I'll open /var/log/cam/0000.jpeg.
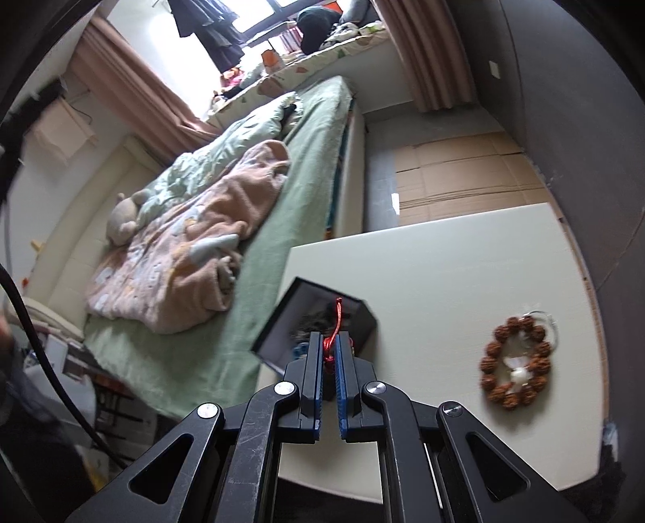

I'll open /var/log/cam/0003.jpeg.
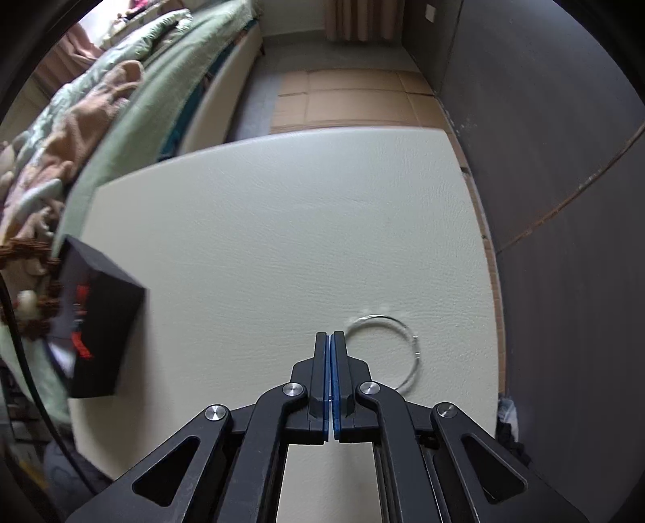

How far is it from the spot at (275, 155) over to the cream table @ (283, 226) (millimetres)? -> Roughly 73 mm
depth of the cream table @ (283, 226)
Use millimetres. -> Roughly 176 mm
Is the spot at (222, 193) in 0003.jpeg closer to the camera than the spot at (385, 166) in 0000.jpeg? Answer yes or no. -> Yes
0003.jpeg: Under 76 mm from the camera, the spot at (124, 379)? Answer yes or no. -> No
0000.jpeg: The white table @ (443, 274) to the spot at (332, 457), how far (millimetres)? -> Roughly 255 mm
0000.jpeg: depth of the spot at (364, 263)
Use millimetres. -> Roughly 350 mm
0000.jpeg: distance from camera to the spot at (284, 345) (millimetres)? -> Roughly 327 mm
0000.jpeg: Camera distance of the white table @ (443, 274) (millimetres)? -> Roughly 284 mm
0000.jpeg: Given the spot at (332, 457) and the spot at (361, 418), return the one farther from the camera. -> The spot at (332, 457)
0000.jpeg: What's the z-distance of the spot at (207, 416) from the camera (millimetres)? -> Roughly 63 mm
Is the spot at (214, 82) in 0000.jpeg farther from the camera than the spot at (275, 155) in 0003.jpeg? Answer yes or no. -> Yes
